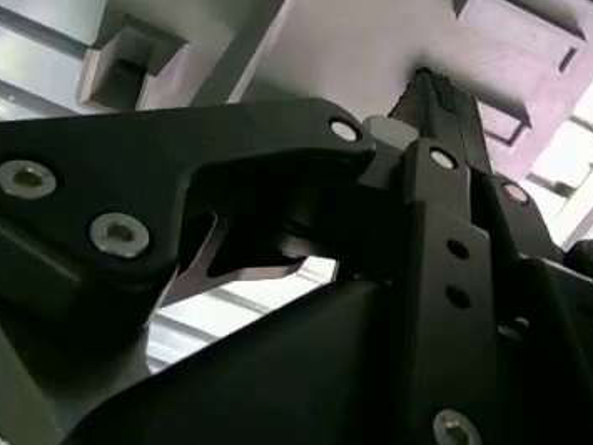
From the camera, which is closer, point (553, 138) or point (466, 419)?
point (466, 419)

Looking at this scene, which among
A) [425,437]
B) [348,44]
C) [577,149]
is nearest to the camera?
[425,437]

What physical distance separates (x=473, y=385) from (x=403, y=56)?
0.795 feet

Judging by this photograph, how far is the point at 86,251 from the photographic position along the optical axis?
0.248 feet

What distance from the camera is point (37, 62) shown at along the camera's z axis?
33.8 cm

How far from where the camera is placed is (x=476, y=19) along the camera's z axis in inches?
10.59

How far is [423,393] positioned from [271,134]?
5.2 centimetres

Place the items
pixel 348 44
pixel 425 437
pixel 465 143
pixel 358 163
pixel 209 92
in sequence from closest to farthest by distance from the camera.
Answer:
pixel 425 437
pixel 358 163
pixel 465 143
pixel 209 92
pixel 348 44

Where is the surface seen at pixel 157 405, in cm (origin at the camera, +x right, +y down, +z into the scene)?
(-1.3, 1.7, 6.7)

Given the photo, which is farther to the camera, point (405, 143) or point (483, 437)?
point (405, 143)

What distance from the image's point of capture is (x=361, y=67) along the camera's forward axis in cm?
30.3

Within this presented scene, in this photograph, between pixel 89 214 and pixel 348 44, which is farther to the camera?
pixel 348 44

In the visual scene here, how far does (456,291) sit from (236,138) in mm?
41

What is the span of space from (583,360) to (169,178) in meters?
0.059

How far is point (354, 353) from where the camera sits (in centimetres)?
8.1

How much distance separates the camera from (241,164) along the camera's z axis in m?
0.100

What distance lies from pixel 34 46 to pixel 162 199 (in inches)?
11.08

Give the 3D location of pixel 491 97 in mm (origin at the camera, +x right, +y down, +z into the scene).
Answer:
(92, -59, 301)

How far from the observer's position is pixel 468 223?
103mm

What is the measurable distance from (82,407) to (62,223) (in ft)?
0.065

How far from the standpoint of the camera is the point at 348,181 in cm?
11.5

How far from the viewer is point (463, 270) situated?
0.092 m

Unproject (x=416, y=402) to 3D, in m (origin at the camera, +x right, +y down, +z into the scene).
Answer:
(0.012, 0.018, 0.069)
